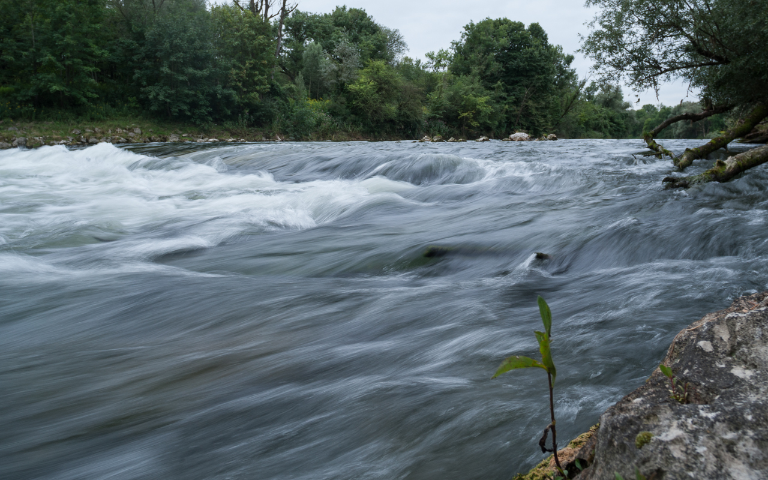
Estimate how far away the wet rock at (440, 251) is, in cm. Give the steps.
Opposite edges: (425, 251), (452, 251)
Physical span ≈ 27.6 cm
Span in pixels = 452 − 425 = 27 px
Focal length ≈ 460 px
Distance = focal length × physical span / span in pixels = 460 × 27.6 / 27 = 470.2 cm
